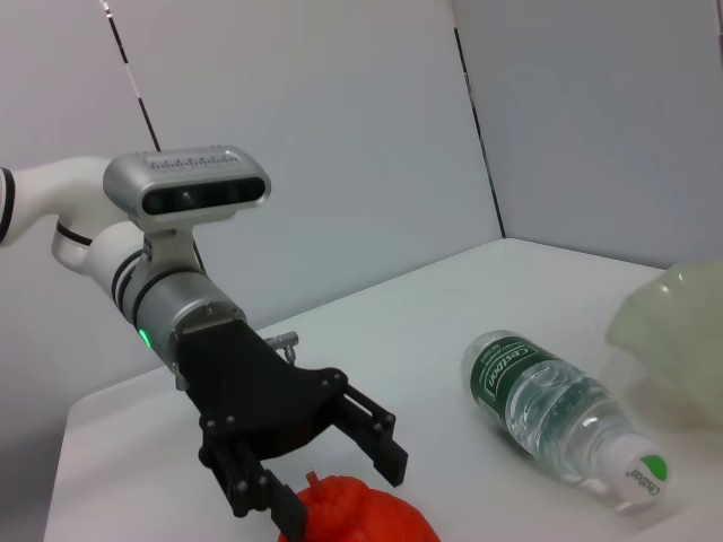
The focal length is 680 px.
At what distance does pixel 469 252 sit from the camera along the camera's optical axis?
36.41 inches

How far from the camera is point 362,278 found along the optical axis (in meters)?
0.896

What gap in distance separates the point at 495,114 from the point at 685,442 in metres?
0.540

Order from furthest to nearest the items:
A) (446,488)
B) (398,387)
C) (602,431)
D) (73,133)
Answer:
1. (73,133)
2. (398,387)
3. (446,488)
4. (602,431)

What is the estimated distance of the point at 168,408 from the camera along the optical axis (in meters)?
0.690

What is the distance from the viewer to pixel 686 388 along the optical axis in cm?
39.4

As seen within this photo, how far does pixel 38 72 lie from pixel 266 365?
0.529 meters

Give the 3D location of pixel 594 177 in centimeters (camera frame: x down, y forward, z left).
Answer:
(-10.0, 72.8, -23.9)

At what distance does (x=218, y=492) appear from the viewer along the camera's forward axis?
0.505 m

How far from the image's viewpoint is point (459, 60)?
34.65 inches

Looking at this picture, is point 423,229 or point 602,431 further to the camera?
point 423,229

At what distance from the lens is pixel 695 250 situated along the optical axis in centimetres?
63.5

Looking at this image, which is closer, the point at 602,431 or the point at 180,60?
the point at 602,431

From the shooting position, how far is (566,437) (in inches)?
15.11

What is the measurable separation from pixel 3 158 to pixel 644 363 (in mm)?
666

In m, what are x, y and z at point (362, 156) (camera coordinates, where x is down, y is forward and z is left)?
(-0.147, 0.864, 0.009)

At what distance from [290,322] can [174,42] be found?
0.349m
